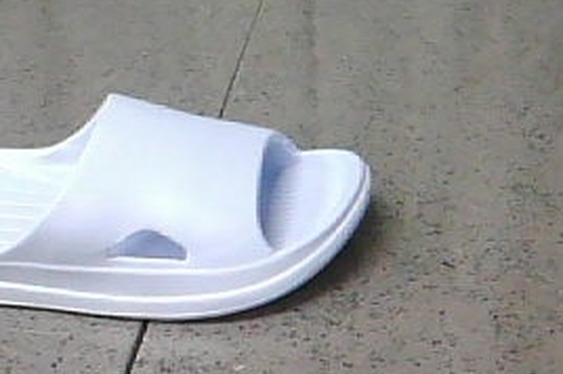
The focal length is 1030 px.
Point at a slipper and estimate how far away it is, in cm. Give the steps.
Pixel: (164, 213)
Opposite edges: (85, 313), (107, 97)
Size in pixels = √((107 - 85)² + (313 - 97)²) = 217 px
Physical size ≈ 9.5 cm
Depth = focal length × physical size / size in pixels = 1030 × 9.5 / 217 = 45.1 cm
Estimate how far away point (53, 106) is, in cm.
58.2
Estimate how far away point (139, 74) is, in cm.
61.2
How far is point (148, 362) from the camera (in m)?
0.405
